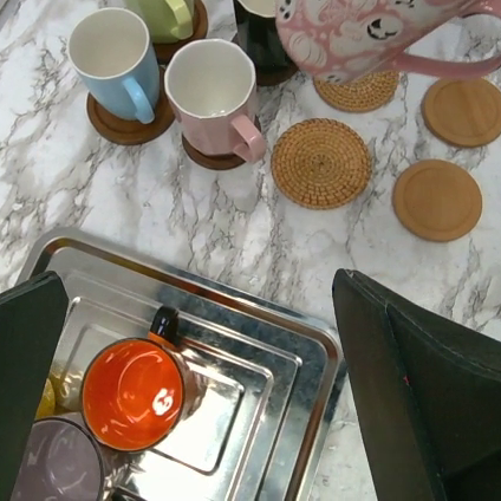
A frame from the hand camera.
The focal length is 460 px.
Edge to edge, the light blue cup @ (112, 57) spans 7.5 centimeters.
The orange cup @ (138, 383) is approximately 9.2 centimeters in width.
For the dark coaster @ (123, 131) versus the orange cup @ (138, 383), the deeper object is the dark coaster.
